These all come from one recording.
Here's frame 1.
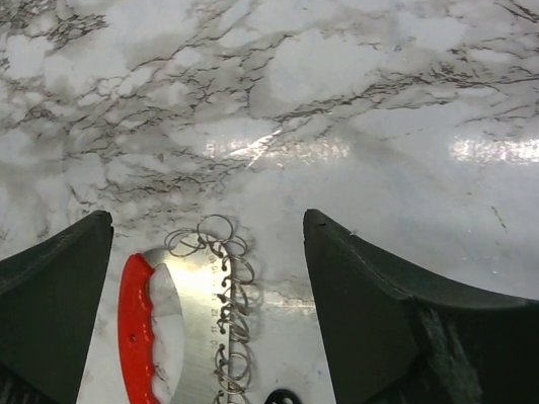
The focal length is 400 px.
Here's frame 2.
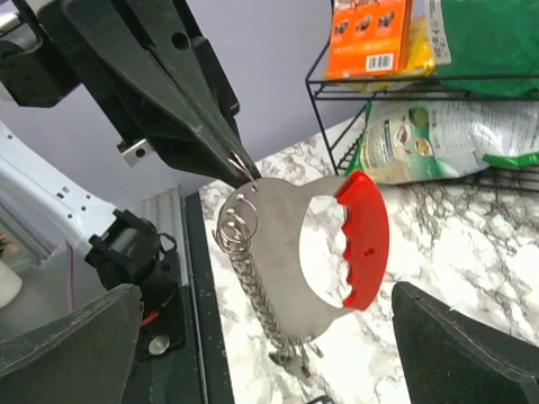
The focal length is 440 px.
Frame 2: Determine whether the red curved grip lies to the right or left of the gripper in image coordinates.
Right
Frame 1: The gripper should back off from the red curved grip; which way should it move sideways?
Right
